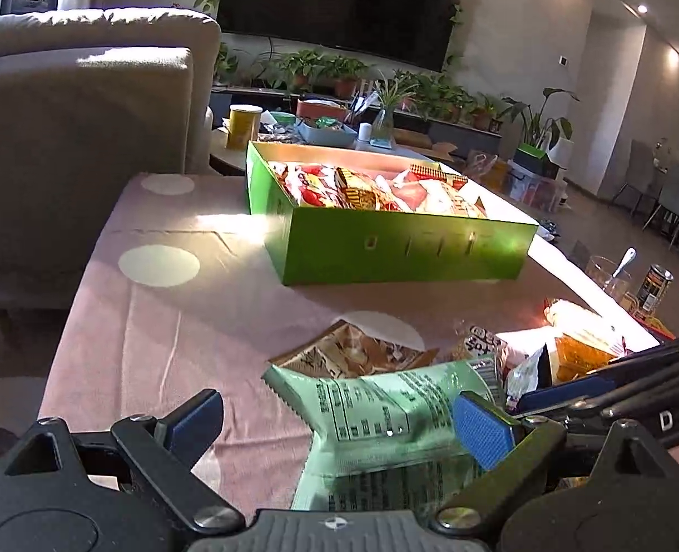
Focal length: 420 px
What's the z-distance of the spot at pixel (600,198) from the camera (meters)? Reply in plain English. That's 3.91 m.
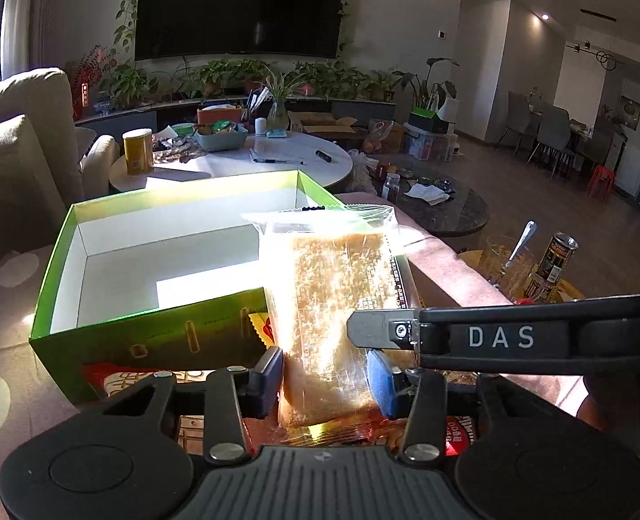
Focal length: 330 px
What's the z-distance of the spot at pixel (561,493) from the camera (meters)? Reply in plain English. That's 0.04 m.
